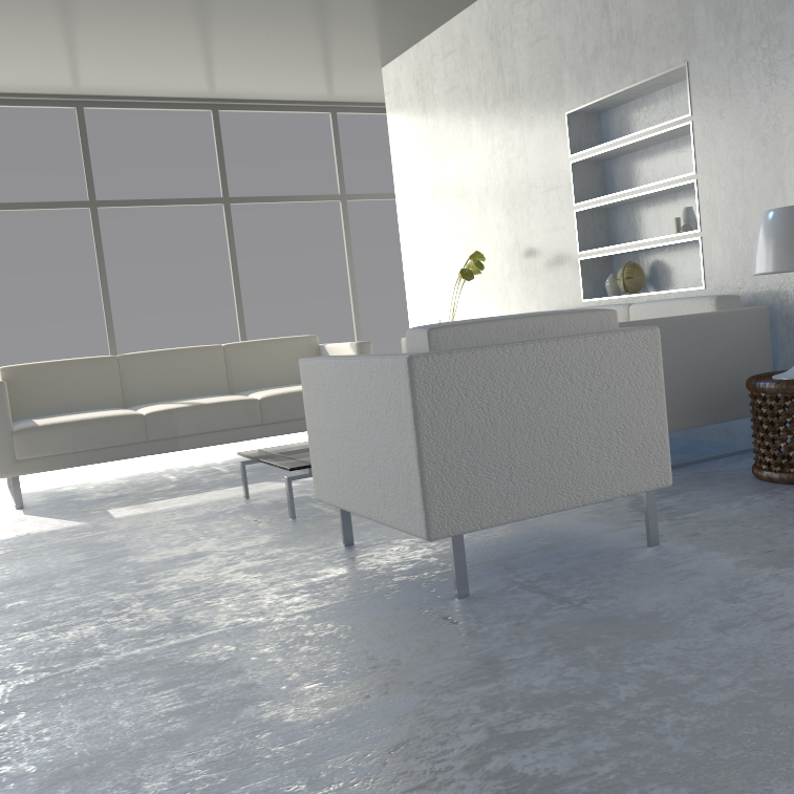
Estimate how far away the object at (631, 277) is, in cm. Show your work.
Opposite edges: (631, 260), (631, 294)
True size ≈ 17.1 cm
Size in pixels = 294 - 260 = 34 px
Focal length ≈ 930 px
Depth = focal length * true size / size in pixels = 930 * 17.1 / 34 = 467.7 cm
